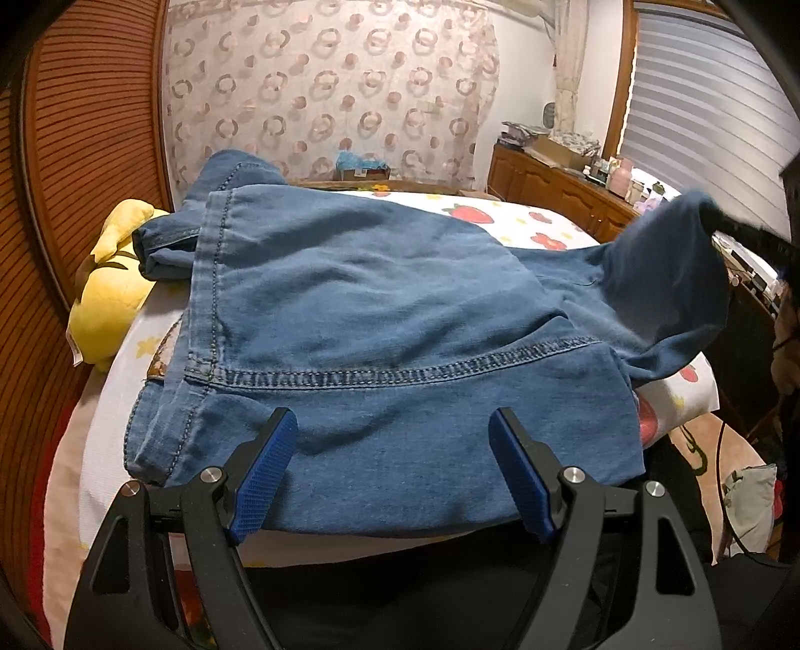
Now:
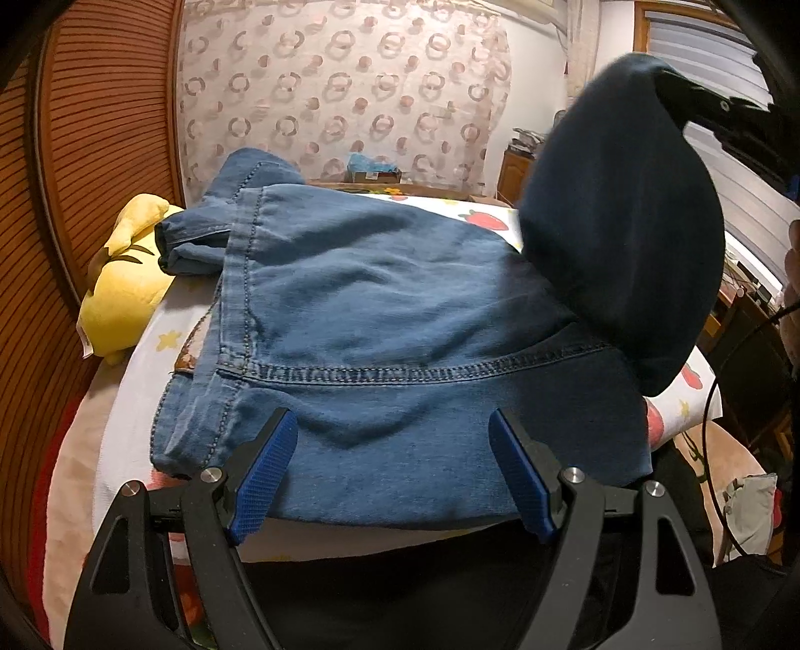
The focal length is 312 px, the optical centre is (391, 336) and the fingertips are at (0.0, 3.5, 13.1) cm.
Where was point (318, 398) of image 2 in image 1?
[284, 403]
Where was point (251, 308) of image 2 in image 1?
[218, 313]
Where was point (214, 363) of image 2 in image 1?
[182, 370]
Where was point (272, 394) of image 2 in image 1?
[237, 400]
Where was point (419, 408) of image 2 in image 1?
[389, 412]
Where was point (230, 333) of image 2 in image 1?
[198, 339]
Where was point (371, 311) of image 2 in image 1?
[341, 312]
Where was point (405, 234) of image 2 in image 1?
[380, 231]
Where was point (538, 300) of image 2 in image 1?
[519, 294]
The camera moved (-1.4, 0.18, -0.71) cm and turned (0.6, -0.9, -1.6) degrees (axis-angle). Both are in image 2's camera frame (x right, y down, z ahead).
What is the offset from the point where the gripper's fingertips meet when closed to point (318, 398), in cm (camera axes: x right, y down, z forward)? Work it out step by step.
In image 1: (284, 403)
Lens distortion: too large to triangulate
Estimated depth ≈ 14.4 cm
Right of the camera = (x − centre x) × depth / focal length = (318 − 391) × 14.4 / 312 = -3.4 cm
Down from the camera = (y − centre y) × depth / focal length = (398 − 336) × 14.4 / 312 = 2.9 cm
From the fingertips = (right, down, depth) − fingertips = (-3.4, 2.9, 14.4) − (0.0, 3.5, 13.1) = (-3.4, -0.6, 1.3) cm
Would the fingertips close on that exact spot? maybe
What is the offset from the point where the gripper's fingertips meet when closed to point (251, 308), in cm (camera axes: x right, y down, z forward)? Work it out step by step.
In image 1: (218, 313)
Lens distortion: too large to triangulate
Estimated depth ≈ 15.9 cm
Right of the camera ≈ -7.8 cm
Down from the camera ≈ -1.6 cm
From the fingertips = (right, down, depth) − fingertips = (-7.8, -1.6, 15.9) − (0.0, 3.5, 13.1) = (-7.8, -5.1, 2.8) cm
Would the fingertips close on that exact spot? no
